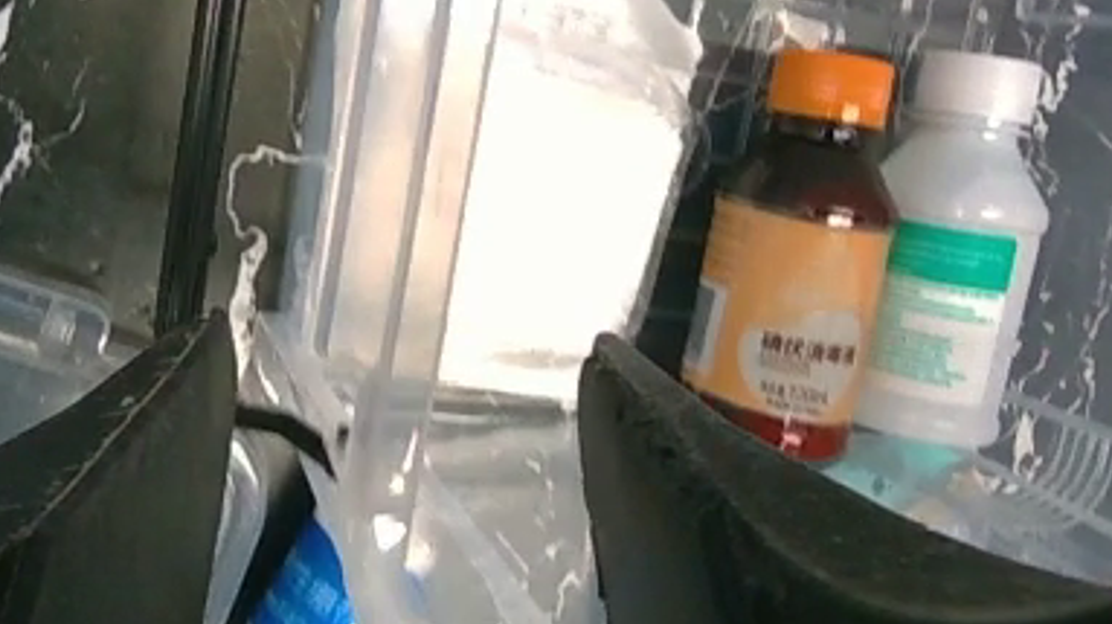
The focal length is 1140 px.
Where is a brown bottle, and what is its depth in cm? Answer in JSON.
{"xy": [794, 265], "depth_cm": 27.0}
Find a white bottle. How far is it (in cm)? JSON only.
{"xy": [974, 213], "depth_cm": 28.1}
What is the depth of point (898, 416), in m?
0.292
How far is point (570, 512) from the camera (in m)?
0.255
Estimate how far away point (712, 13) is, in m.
0.298
